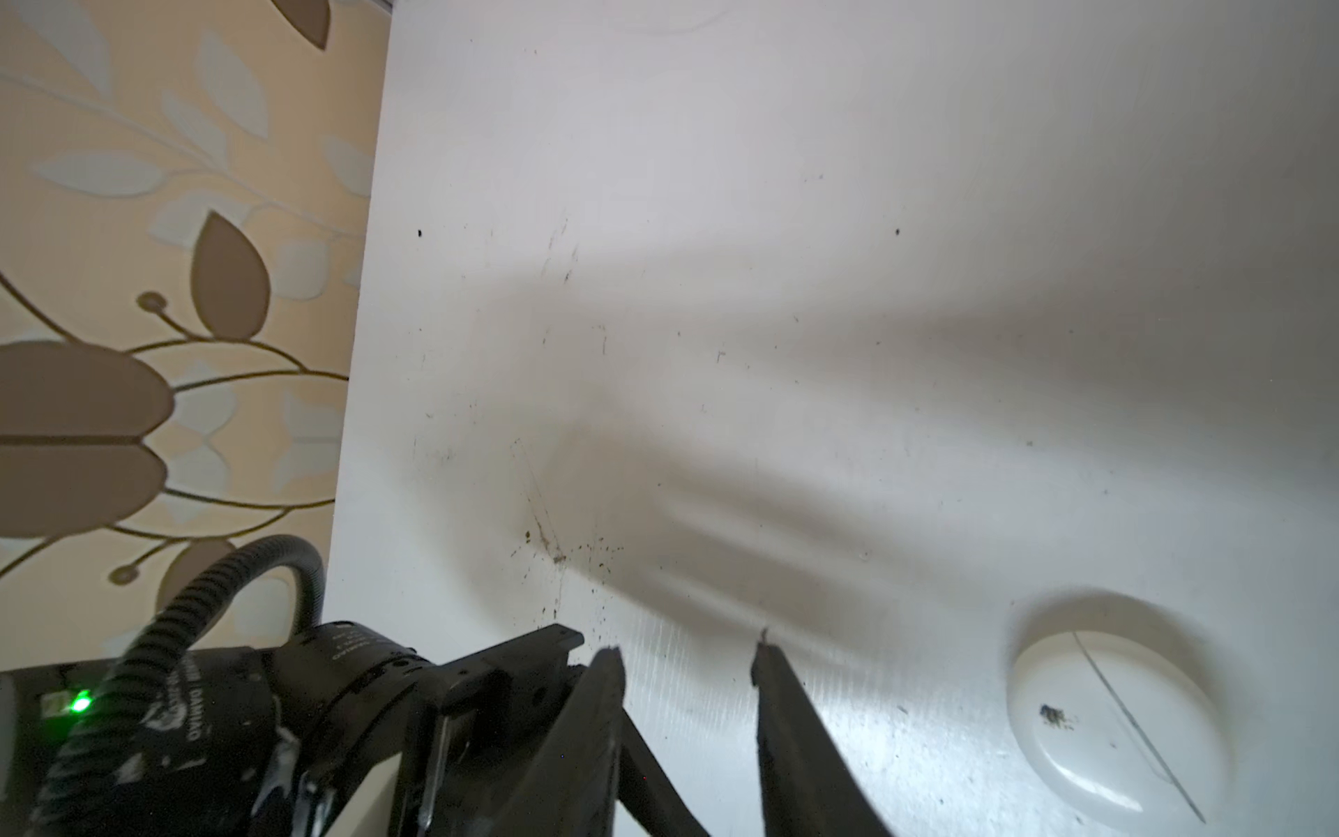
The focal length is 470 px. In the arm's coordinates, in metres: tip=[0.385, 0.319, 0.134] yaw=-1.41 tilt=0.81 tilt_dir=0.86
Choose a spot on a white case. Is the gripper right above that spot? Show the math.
White case: at (1110, 713)
Spot straight below the gripper: (845, 567)
Gap right in the picture ≈ 0.079 m
Gap up in the picture ≈ -0.026 m
Picture right, in the arm's axes = (cos(yaw), sin(yaw)) = (cos(-1.41), sin(-1.41)) = (0.160, -0.987)
Picture up, in the arm's axes = (-sin(yaw), cos(yaw)) = (0.987, 0.160)
Move = gap right × picture right + gap up × picture up = 0.079 × (0.160, -0.987) + (-0.026) × (0.987, 0.160) = (-0.013, -0.082) m
New position = tip + move = (0.385, 0.319) + (-0.013, -0.082) = (0.372, 0.237) m
Length of the move = √((-0.013)² + (-0.082)²) = 0.083 m
Lined up (within 0.02 m)? 0.083 ≥ 0.02, so no
